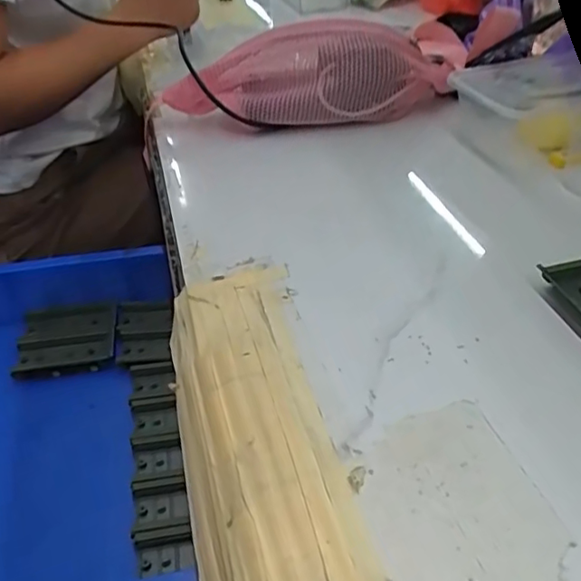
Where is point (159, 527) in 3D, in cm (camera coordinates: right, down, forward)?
(-10.2, 18.5, 45.0)

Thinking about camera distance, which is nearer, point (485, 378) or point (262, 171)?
point (485, 378)

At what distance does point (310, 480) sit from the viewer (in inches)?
11.30

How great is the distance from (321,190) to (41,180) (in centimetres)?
38.4

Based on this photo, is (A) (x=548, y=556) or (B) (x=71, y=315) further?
(B) (x=71, y=315)

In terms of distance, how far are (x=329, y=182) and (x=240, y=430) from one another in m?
0.385

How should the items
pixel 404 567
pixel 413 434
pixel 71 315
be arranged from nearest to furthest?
pixel 404 567, pixel 413 434, pixel 71 315

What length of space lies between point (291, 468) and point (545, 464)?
13.1cm

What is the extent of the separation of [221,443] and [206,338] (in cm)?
8.3

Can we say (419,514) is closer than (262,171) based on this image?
Yes

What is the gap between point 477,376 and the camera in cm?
34.3

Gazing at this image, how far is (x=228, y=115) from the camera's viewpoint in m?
0.583

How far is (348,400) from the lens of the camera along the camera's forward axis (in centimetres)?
33.0

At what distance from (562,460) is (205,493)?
0.185 meters

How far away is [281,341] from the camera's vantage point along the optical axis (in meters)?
0.365

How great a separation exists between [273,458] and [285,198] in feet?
1.332

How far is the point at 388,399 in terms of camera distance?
0.330 m

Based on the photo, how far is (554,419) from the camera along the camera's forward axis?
0.321m

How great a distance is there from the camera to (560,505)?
27.8 centimetres

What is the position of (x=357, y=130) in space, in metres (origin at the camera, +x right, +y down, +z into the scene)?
(0.071, -0.168, 0.607)

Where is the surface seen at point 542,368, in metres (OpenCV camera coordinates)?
(0.152, 0.047, 0.347)

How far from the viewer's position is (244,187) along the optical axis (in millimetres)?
642

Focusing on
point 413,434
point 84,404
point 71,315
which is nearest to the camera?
point 413,434
